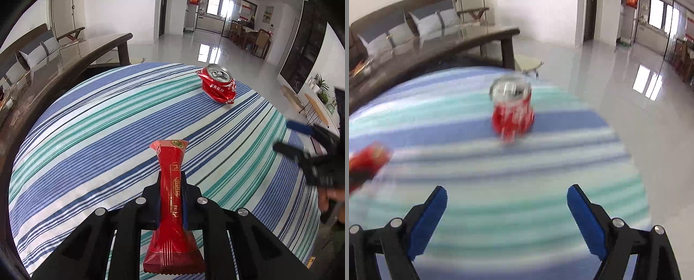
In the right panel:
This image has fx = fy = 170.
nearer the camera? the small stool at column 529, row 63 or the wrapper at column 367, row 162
the wrapper
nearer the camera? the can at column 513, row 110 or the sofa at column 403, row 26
the can
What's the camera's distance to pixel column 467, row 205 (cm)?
about 15.2cm
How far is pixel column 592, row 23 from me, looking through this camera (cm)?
about 242.3cm
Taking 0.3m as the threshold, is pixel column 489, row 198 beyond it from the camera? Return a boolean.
false
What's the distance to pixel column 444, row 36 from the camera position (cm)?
about 67.3cm
